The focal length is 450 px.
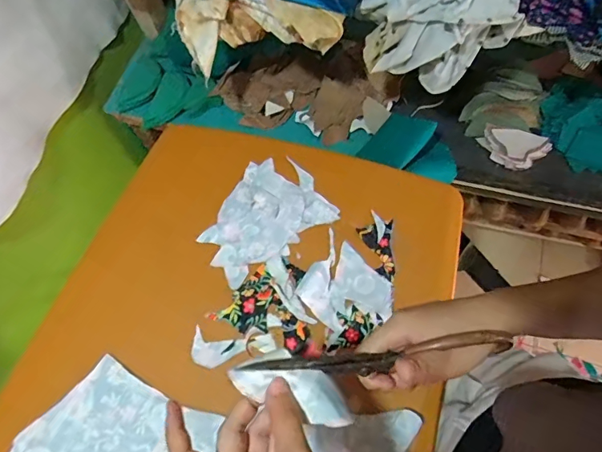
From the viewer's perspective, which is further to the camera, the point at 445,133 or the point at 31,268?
the point at 31,268

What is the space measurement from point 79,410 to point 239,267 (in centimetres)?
23.3

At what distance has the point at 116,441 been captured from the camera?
0.539 m

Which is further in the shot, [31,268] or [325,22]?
[31,268]

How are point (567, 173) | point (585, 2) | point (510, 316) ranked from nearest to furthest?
point (510, 316), point (585, 2), point (567, 173)

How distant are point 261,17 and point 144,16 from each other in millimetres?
396

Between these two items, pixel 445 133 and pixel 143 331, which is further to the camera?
pixel 143 331

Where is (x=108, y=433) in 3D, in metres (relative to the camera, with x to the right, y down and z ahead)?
(-0.210, 0.226, 0.542)

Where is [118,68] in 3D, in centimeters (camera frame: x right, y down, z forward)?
(-36.5, -31.8, 90.9)

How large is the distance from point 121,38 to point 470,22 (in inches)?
28.48

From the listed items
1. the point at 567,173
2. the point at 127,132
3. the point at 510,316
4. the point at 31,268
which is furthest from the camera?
the point at 127,132

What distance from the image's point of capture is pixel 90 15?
0.847 metres

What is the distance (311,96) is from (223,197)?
0.971ft

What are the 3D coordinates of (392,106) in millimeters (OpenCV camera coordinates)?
(164, -214, 775)

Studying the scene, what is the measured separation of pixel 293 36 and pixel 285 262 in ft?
0.976

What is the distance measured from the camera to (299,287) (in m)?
0.569

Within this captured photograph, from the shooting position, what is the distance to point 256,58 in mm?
842

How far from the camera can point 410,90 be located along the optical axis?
767mm

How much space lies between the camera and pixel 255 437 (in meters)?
0.323

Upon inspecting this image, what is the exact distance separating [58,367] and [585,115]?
1.020 meters

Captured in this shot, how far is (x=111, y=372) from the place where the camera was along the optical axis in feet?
1.857

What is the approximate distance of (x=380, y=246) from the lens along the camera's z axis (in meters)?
0.588

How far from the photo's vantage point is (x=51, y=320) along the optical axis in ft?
2.949
